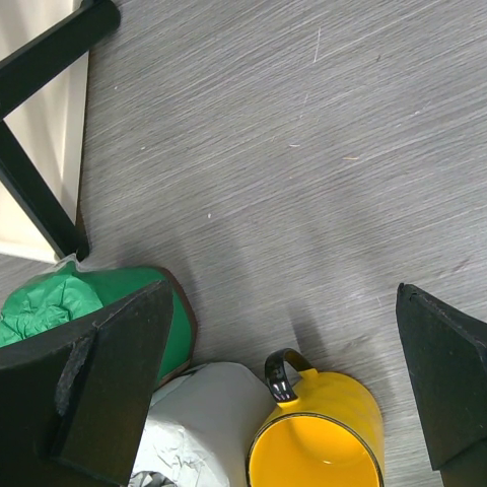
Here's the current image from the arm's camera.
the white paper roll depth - 24.1cm
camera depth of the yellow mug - 30.3cm
